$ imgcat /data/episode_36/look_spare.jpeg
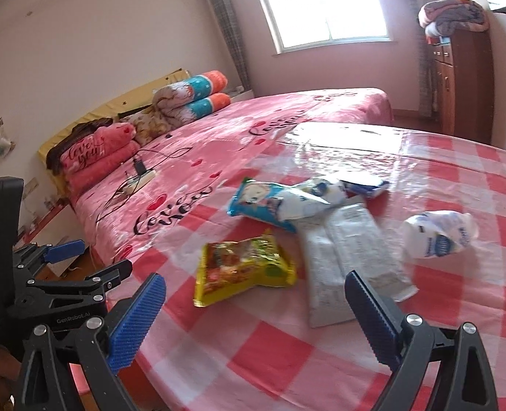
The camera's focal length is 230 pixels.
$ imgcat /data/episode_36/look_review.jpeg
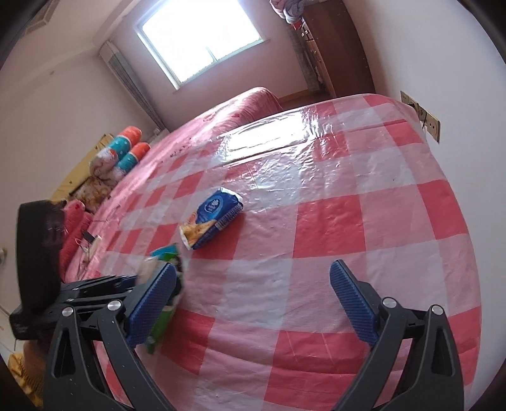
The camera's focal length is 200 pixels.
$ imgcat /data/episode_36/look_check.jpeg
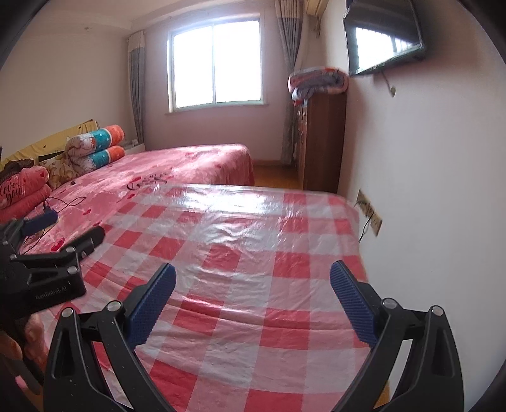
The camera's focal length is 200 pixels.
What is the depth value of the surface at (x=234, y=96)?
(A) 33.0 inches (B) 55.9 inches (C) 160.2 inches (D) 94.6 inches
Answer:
D
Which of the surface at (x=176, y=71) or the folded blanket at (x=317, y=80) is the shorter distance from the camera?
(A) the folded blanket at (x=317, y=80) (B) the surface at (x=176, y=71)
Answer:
A
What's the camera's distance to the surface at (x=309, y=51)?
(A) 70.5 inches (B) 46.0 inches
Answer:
A
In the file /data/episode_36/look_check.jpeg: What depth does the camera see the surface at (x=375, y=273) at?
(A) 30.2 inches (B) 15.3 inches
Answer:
A
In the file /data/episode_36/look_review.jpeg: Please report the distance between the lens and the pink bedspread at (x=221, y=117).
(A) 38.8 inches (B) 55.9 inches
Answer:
A
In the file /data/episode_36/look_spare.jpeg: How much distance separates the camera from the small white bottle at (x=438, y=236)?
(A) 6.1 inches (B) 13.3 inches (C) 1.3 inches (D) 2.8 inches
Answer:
A
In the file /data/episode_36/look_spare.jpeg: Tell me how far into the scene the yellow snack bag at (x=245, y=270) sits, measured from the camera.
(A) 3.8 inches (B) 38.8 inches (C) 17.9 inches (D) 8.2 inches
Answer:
D
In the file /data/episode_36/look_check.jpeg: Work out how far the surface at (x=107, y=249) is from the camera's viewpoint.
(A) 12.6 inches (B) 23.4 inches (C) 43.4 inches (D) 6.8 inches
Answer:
A
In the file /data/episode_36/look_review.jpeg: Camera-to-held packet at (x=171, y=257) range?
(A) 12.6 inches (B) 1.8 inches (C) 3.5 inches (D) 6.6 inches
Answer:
D
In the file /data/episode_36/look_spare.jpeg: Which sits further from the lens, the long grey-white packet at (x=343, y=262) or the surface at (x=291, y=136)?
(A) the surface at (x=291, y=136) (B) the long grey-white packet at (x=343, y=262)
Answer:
A
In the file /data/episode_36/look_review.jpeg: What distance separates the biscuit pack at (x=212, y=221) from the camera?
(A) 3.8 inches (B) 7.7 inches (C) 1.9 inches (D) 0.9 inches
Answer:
B
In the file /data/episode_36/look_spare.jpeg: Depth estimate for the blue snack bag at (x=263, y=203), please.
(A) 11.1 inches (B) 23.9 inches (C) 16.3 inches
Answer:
A
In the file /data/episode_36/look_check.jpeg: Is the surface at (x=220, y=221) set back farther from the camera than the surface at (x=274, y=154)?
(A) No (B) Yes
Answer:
A
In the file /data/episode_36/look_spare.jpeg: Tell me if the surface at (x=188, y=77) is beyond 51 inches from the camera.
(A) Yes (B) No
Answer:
A
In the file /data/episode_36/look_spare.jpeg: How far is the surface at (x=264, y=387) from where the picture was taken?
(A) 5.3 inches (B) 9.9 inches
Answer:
A
